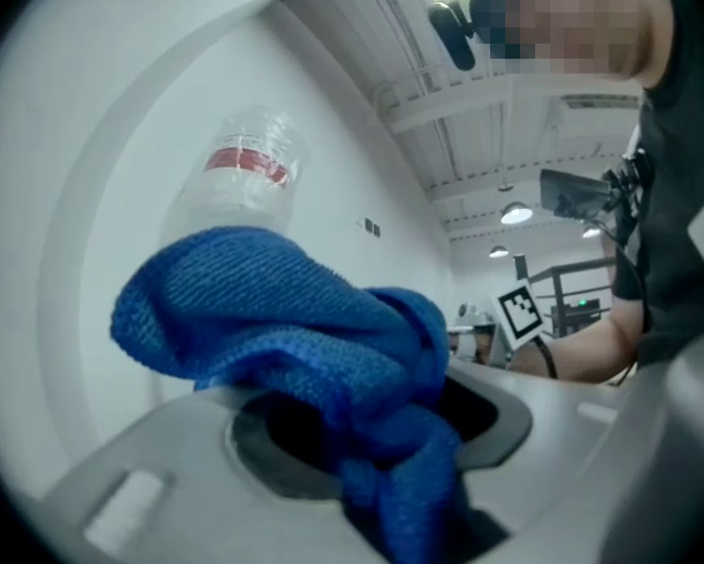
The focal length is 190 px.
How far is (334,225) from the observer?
38.70 inches

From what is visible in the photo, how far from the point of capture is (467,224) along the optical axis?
385.8 centimetres

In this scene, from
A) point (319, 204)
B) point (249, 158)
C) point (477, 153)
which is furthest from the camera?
point (477, 153)

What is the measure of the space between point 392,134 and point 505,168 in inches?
82.41

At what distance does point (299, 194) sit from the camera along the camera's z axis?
80.1 centimetres

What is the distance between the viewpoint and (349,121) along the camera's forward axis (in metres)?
1.161

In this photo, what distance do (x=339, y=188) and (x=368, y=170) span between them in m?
0.484

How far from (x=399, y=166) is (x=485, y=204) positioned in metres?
2.660

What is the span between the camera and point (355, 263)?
3.656 ft

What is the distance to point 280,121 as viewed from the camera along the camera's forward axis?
0.377 m

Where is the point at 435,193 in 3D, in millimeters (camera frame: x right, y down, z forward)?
(1439, -1543, 2870)

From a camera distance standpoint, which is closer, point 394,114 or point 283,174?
point 283,174

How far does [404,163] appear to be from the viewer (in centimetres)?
210.4

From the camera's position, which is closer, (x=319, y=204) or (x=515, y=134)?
(x=319, y=204)

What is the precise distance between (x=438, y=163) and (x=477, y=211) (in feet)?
6.639

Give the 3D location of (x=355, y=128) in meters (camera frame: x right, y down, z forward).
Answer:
(0.005, -1.219, 1.232)

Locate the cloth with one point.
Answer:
(301, 352)

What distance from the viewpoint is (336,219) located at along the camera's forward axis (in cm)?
100.3
